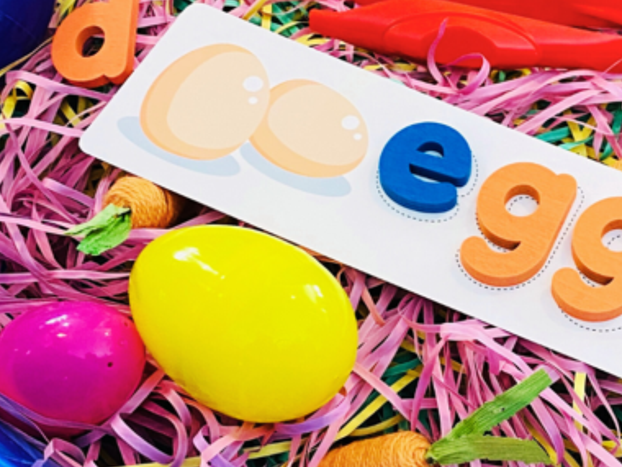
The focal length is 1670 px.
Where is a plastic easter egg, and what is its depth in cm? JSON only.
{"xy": [243, 321], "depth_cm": 48.0}
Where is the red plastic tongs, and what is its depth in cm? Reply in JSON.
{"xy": [506, 17], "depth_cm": 58.9}
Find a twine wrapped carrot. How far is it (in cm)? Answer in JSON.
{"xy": [424, 459], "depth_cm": 48.8}
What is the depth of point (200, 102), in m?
0.564
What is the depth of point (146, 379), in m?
0.516
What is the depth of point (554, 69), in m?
0.590
